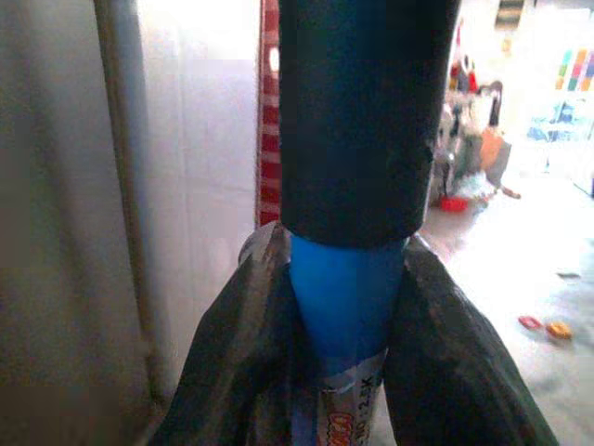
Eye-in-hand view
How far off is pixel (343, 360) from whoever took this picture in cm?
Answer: 7.2 cm
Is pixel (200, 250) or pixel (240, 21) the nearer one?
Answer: pixel (240, 21)
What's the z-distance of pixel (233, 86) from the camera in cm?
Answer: 64.7 cm
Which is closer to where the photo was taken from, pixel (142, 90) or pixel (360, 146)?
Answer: pixel (360, 146)
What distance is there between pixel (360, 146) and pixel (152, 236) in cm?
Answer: 86.7 cm
